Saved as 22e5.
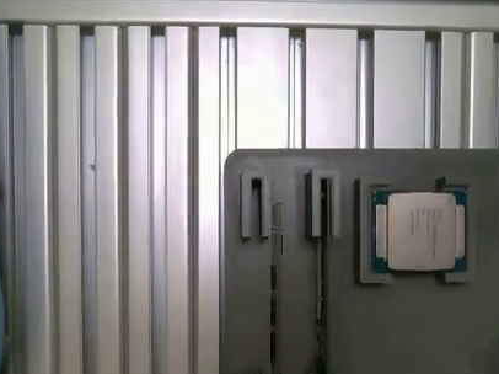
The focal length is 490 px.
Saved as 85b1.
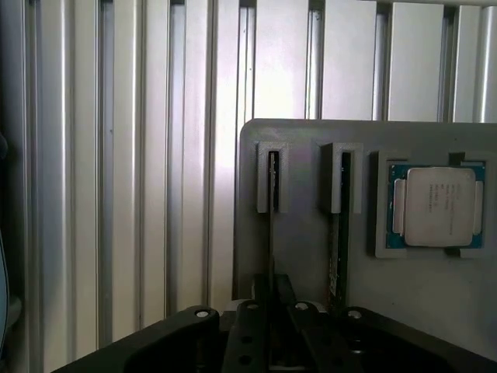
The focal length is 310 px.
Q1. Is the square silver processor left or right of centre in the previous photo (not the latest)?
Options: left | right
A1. right

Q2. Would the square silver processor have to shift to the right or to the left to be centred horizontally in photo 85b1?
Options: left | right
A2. left

